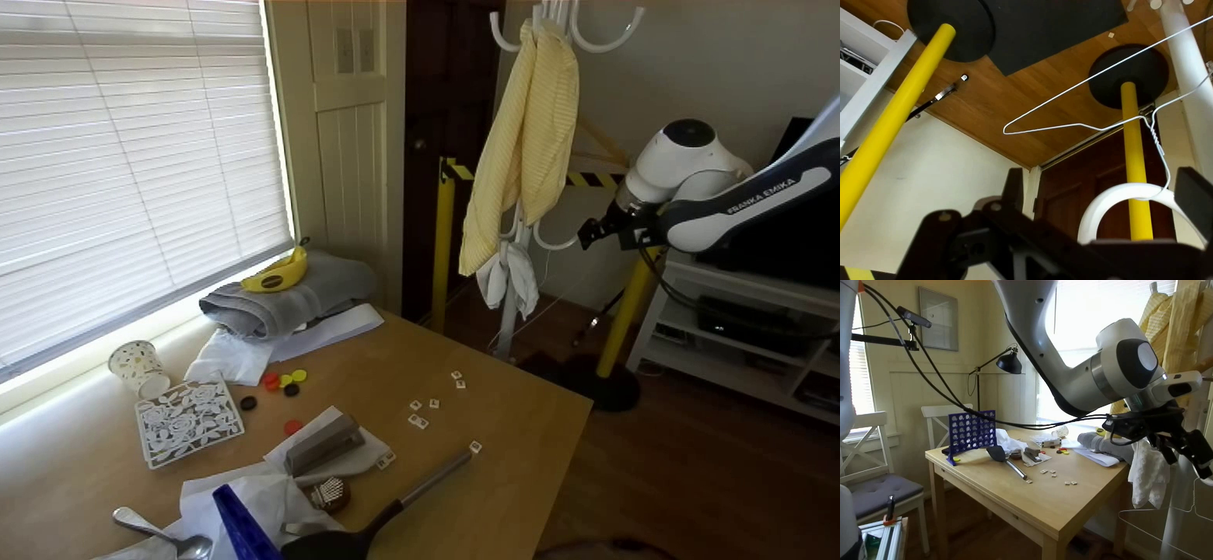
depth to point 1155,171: 1.28 meters
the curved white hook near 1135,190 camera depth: 0.26 meters
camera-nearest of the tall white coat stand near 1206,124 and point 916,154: the tall white coat stand near 1206,124
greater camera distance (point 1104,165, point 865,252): point 1104,165
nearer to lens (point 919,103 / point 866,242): point 866,242
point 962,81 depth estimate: 1.55 meters
